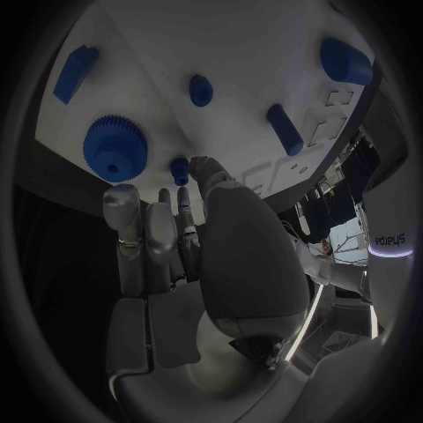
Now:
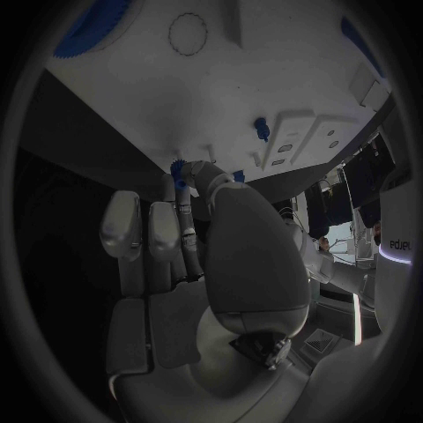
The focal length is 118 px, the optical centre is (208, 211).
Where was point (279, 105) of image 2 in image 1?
[241, 169]
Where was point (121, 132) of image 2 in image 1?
[146, 202]
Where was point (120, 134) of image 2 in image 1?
[146, 202]
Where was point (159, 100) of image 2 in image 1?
[168, 188]
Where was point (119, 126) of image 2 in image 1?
[145, 200]
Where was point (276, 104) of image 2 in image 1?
[239, 170]
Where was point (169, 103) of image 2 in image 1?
[173, 188]
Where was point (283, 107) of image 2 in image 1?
[244, 169]
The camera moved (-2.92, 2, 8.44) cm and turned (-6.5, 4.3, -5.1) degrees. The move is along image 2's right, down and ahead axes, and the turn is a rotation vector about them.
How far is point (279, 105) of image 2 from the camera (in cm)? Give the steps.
In image 1: (241, 169)
Lens distortion: too large to triangulate
Estimated depth ≈ 9.1 cm
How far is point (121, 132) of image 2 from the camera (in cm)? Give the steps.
In image 1: (146, 202)
Lens distortion: too large to triangulate
Estimated depth ≈ 8.7 cm
